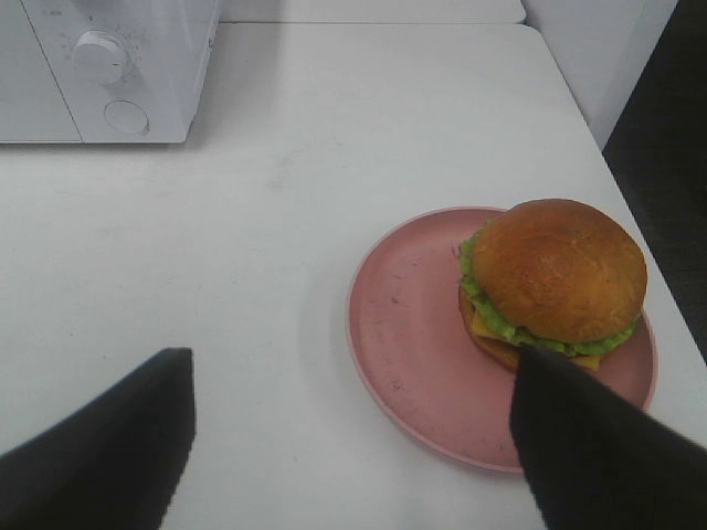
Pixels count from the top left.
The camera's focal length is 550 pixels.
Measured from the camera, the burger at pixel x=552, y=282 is 31.0 centimetres away.
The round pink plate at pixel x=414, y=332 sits 38.5 centimetres from the camera.
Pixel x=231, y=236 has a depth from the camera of 45.4 centimetres.
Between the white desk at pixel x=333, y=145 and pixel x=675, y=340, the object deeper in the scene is the white desk at pixel x=333, y=145.
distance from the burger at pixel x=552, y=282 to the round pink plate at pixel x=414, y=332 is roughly 11.0 centimetres
